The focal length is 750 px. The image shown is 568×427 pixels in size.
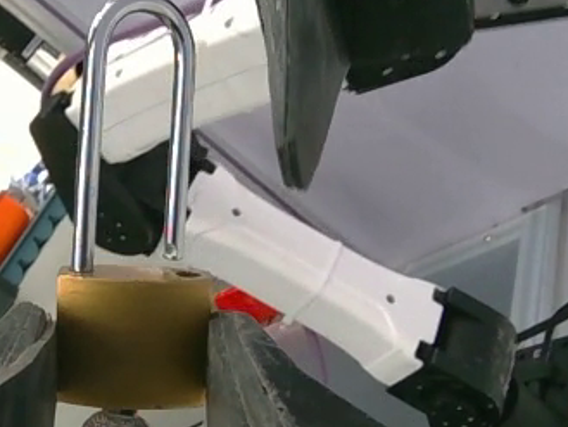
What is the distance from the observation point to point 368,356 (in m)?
0.538

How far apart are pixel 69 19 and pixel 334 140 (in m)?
0.315

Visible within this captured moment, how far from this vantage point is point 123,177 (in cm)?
47.3

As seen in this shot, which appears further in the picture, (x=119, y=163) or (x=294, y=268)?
(x=294, y=268)

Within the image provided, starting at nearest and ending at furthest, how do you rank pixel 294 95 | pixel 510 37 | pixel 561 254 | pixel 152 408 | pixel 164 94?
pixel 152 408, pixel 294 95, pixel 164 94, pixel 510 37, pixel 561 254

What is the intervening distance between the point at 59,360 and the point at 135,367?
0.048 feet

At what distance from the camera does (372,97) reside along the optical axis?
76.7cm

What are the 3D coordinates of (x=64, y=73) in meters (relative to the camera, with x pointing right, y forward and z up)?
(-0.141, 0.463, 0.090)

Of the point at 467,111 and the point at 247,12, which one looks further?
the point at 467,111

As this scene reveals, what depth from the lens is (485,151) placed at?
780 mm

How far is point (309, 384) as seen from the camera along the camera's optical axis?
0.100m

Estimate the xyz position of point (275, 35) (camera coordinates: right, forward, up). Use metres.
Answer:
(-0.003, 0.183, 0.043)

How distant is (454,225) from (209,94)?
513 mm

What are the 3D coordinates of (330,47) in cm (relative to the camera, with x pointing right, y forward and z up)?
(1.2, 21.7, 4.7)

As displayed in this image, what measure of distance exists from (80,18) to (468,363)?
532mm

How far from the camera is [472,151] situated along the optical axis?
2.573 feet

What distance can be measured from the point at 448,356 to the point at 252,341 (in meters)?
0.430

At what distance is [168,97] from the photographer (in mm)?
422

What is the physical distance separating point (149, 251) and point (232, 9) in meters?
0.187

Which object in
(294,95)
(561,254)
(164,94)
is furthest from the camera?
(561,254)

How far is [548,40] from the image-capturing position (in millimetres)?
677

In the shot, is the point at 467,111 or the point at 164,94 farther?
the point at 467,111

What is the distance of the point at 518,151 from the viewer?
2.526ft
